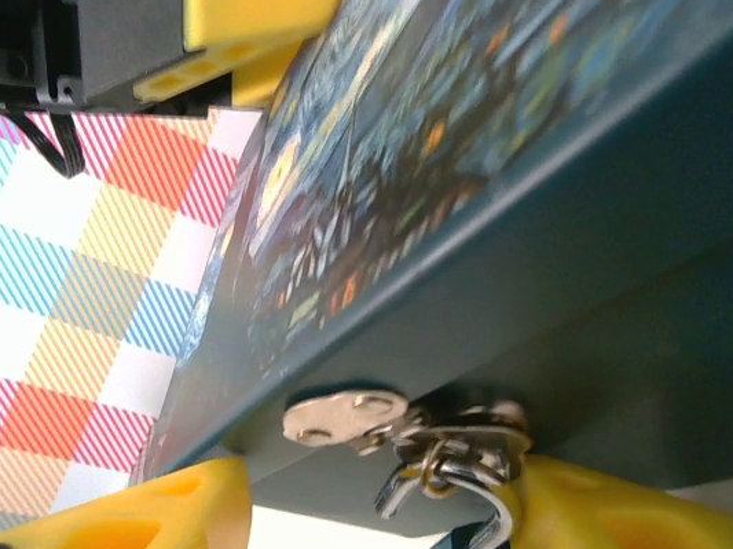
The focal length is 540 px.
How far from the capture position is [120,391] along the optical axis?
0.682 metres

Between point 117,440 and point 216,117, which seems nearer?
point 216,117

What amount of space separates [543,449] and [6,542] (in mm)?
76

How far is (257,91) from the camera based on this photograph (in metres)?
0.186

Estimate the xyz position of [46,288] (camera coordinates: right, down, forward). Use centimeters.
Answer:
(-37.3, 1.6, 62.6)

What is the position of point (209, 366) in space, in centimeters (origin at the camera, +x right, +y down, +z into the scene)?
(-3.2, 1.9, 11.1)

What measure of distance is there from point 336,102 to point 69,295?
0.637 meters

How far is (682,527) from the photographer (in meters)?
0.067

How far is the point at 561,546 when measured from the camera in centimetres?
6.7

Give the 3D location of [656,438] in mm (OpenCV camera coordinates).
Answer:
(44, 25, 81)

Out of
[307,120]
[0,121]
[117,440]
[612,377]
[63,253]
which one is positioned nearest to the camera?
[612,377]

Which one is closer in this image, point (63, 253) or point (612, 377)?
point (612, 377)

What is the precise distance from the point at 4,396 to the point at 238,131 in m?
0.423

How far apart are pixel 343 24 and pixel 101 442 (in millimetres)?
714

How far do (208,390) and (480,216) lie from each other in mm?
77

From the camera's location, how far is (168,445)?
0.379 feet

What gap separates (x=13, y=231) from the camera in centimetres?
60.1

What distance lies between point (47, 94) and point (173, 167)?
1.691 feet

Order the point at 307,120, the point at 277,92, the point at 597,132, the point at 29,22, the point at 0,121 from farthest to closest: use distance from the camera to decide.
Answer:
the point at 0,121 > the point at 277,92 > the point at 29,22 > the point at 307,120 > the point at 597,132

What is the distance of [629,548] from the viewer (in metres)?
0.071

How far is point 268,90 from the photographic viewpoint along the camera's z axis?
0.603 ft

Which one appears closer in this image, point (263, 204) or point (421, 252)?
point (421, 252)

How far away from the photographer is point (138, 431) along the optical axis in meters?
0.703
